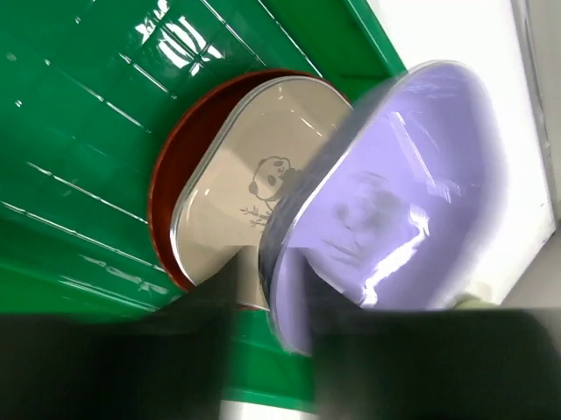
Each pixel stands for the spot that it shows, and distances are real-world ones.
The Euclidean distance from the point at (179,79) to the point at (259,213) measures 9.3 centimetres.
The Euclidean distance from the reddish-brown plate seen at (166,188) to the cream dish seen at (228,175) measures 3.5 centimetres.
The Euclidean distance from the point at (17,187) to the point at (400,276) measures 21.1 centimetres.
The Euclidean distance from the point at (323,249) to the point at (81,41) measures 15.9 centimetres.
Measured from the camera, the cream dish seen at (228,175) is 19.2 centimetres away.
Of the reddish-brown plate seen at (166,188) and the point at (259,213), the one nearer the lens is the reddish-brown plate seen at (166,188).
